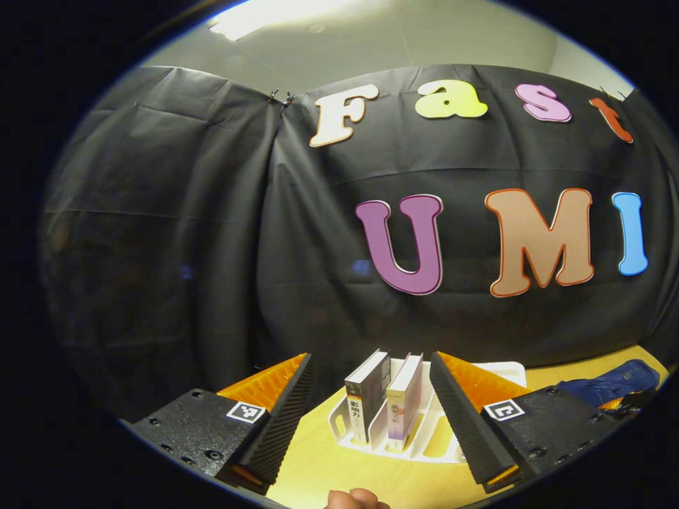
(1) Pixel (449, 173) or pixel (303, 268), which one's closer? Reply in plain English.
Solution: Between pixel (303, 268) and pixel (449, 173), the lens is nearest to pixel (449, 173).
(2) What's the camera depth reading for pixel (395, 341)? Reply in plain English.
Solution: In camera coordinates, pixel (395, 341) has a depth of 683 mm.
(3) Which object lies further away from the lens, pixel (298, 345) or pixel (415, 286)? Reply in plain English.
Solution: Of pixel (298, 345) and pixel (415, 286), the one farther from the camera is pixel (298, 345).
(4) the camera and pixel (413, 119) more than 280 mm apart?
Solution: Yes
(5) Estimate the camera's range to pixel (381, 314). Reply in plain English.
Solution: Seen from the camera, pixel (381, 314) lies at a depth of 698 mm.
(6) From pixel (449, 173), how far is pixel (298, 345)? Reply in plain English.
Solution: Taking depth into account, pixel (449, 173) and pixel (298, 345) are 784 mm apart.
